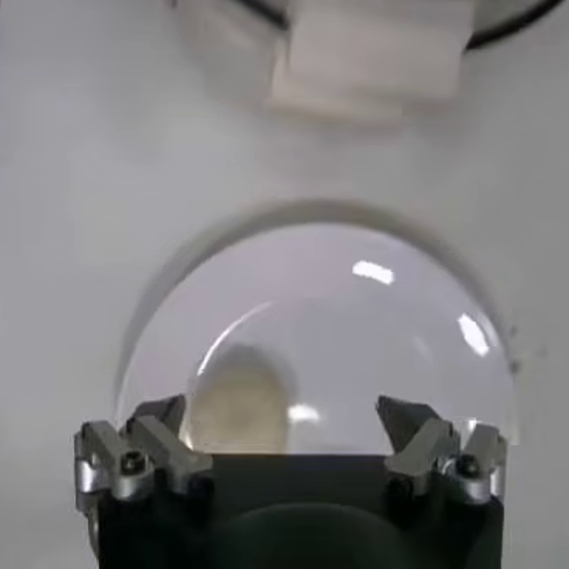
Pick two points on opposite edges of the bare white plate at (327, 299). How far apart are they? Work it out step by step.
Real size ~ 26.3 cm
Edge pixels: (139, 337), (497, 337)
Size in the image = 497 - 139 = 358 px
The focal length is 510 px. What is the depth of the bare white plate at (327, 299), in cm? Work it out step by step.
Depth = focal length * real size / size in the image = 510 * 26.3 / 358 = 37.5 cm
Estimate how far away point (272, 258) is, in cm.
36.6
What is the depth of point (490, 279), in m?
0.387
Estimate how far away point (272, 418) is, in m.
0.374
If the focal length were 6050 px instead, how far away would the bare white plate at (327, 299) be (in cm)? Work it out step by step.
Depth = focal length * real size / size in the image = 6050 * 26.3 / 358 = 444.5 cm
